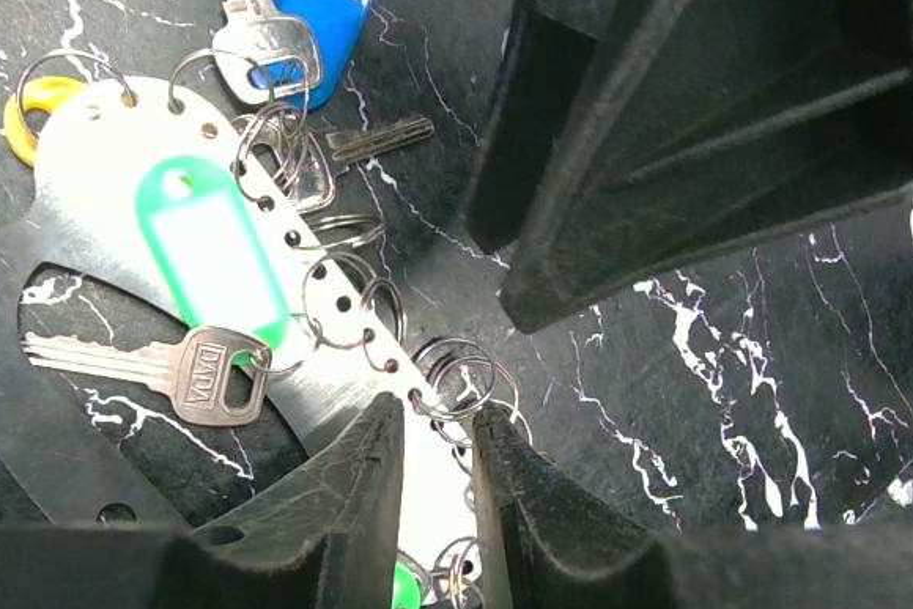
**Question:** Which sideways direction, as seen in the image, moves the gripper away from the plain silver key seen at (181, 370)?
**Answer:** right

**Question:** are your jaws left of the green tag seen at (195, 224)? Answer yes or no.
**Answer:** no

**Question:** To place the plain silver key at the green tag, would a person move it down or up in the picture?
**Answer:** up

**Question:** Does a forward move of 7 centimeters leave the gripper's fingertips short of the green tag? Answer yes or no.
**Answer:** no

